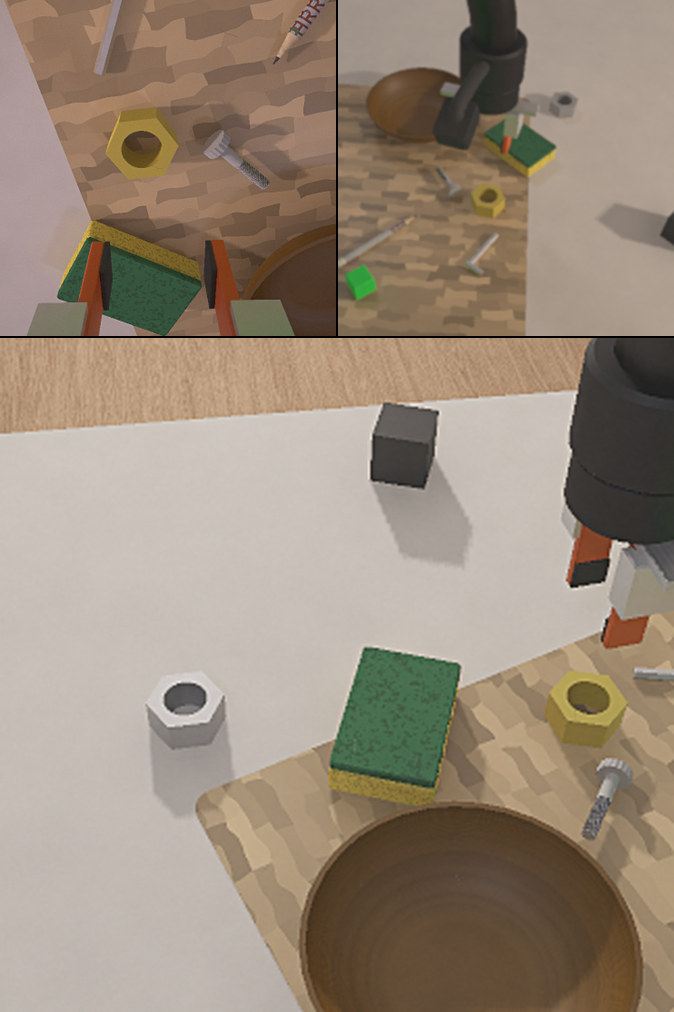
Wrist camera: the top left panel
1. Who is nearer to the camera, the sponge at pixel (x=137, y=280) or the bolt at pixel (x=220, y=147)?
the bolt
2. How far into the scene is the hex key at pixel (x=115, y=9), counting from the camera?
18.6 cm
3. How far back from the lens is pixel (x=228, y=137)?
21.9 cm
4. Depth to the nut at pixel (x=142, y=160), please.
22.6 cm
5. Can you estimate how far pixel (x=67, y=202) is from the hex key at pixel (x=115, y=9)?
13.6 cm
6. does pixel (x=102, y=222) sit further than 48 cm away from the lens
no
